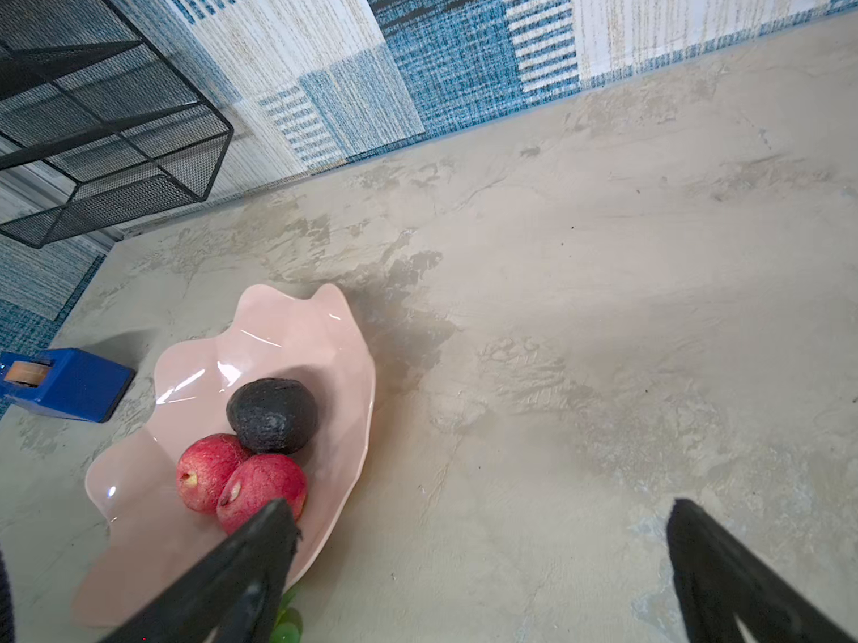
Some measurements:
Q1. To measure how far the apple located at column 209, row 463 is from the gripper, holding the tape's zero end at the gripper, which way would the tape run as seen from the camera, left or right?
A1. left

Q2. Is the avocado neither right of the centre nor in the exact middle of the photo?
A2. yes

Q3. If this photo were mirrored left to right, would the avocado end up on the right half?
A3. yes

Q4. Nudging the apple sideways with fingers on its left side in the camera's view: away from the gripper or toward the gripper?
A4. toward the gripper

